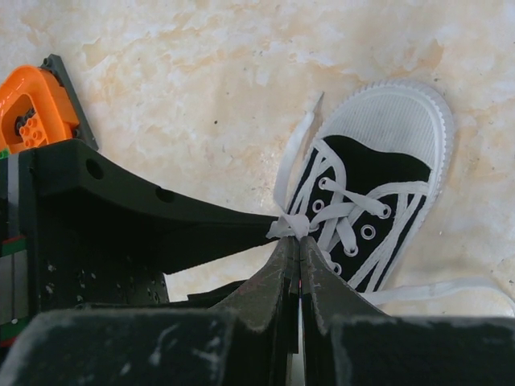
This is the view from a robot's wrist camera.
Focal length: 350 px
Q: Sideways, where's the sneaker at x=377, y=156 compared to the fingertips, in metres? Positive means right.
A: +0.047
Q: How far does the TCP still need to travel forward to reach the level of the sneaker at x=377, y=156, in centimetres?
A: 7.6
